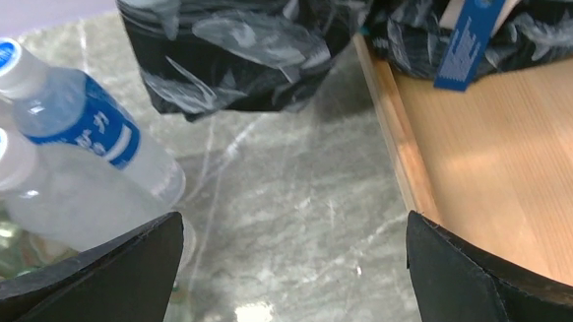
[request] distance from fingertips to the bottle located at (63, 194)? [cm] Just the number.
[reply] 16.6
